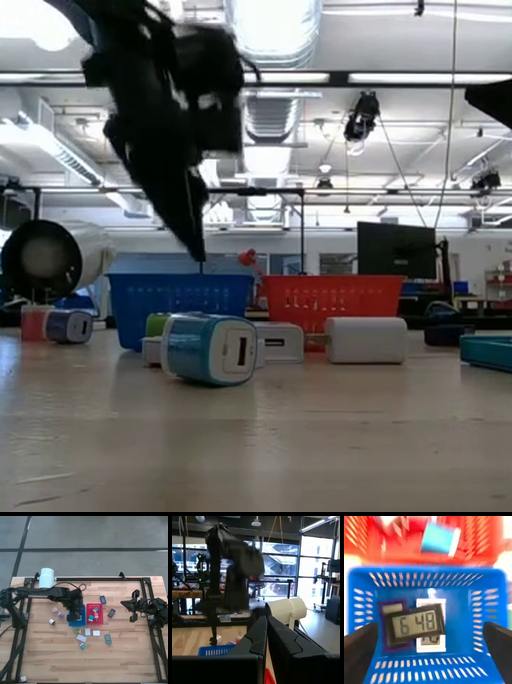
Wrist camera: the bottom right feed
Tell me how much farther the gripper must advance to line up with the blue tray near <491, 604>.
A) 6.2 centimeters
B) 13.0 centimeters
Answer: A) 6.2 centimeters
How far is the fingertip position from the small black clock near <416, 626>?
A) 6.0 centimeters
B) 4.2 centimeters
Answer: A) 6.0 centimeters
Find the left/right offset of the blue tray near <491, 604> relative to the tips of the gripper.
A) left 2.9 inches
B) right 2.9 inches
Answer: B) right 2.9 inches
